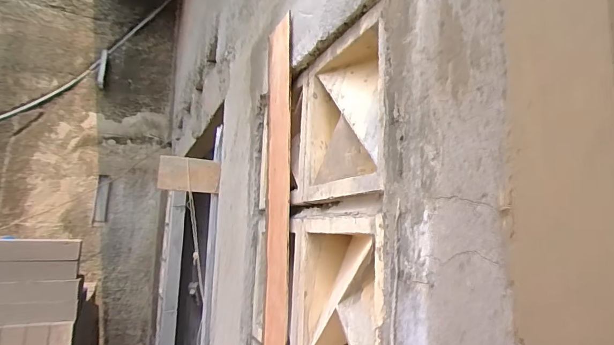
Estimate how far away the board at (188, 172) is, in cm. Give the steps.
Edges: (158, 171), (220, 177)
True size ≈ 16.0 cm
Size in the image = √((220 − 158)² + (177 − 171)²) = 62 px
Focal length ≈ 390 px
Depth = focal length × true size / size in the image = 390 × 16.0 / 62 = 100.6 cm
